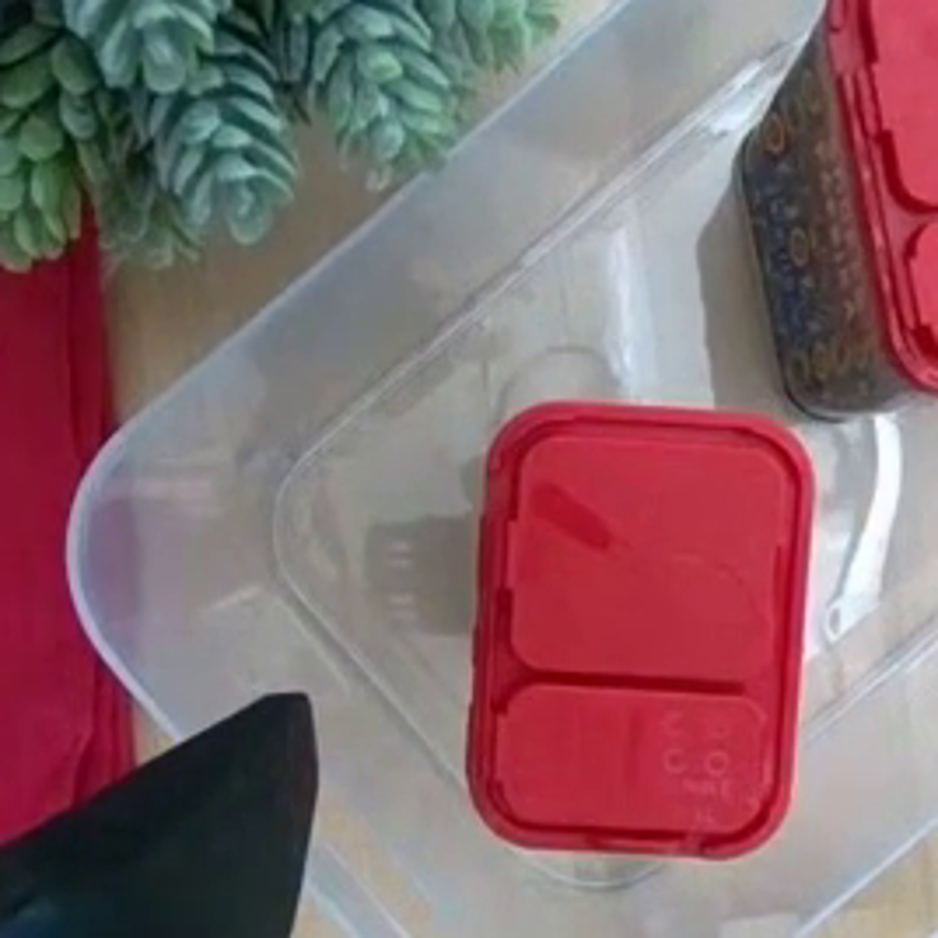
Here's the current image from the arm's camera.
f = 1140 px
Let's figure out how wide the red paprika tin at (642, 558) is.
4.8 centimetres
